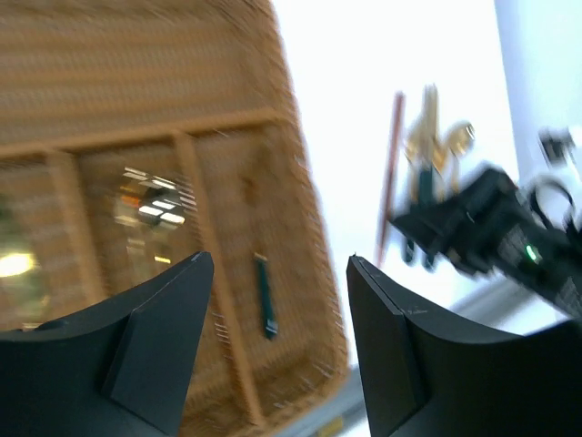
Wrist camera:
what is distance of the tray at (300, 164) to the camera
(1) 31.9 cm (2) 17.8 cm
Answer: 1
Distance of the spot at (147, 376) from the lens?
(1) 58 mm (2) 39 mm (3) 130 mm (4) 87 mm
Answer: 4
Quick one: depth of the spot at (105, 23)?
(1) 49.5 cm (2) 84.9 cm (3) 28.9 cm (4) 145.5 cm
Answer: 3
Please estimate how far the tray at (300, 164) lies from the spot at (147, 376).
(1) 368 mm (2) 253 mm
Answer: 2
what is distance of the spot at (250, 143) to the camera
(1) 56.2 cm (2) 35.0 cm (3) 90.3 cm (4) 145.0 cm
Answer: 2
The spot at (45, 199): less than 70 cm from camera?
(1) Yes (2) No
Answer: 1
